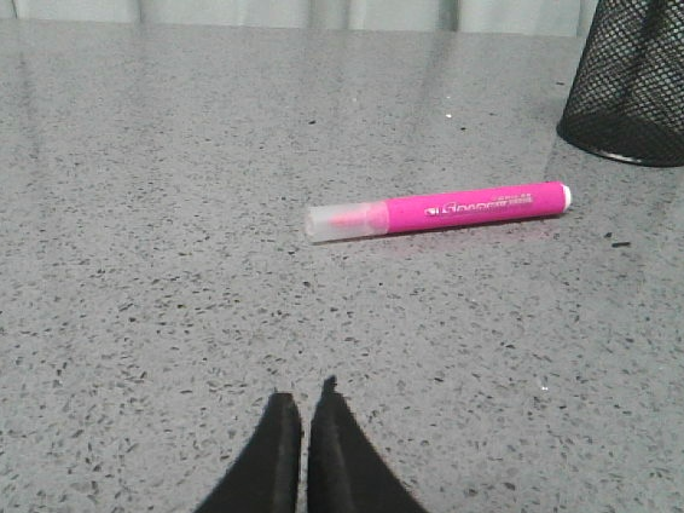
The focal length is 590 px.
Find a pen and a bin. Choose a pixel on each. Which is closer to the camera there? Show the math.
Pen: pixel (441, 212), depth ≈ 26.7 cm
Bin: pixel (635, 85), depth ≈ 33.3 cm
Depths: 26.7 < 33.3
Closer: pen
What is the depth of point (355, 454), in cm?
8.9
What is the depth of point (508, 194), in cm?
27.7
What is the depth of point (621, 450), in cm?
17.5
